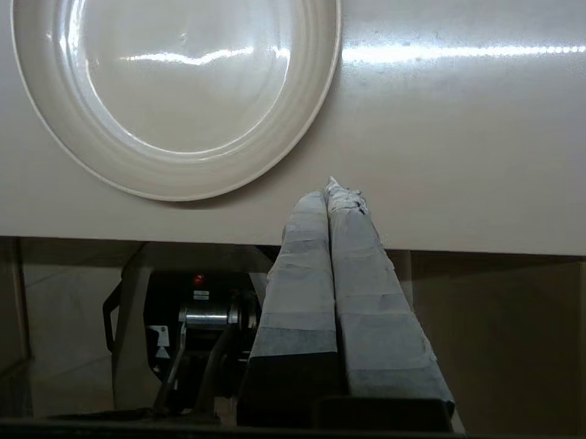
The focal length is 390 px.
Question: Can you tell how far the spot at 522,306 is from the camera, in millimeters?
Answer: Roughly 376 millimeters.

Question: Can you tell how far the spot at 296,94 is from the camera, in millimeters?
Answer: Roughly 241 millimeters.

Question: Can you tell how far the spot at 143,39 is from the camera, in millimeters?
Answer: Roughly 251 millimeters.

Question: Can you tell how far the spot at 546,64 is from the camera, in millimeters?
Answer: Roughly 230 millimeters.

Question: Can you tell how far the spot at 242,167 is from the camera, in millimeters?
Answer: Roughly 244 millimeters.

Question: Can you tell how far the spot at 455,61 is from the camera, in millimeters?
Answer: Roughly 235 millimeters.

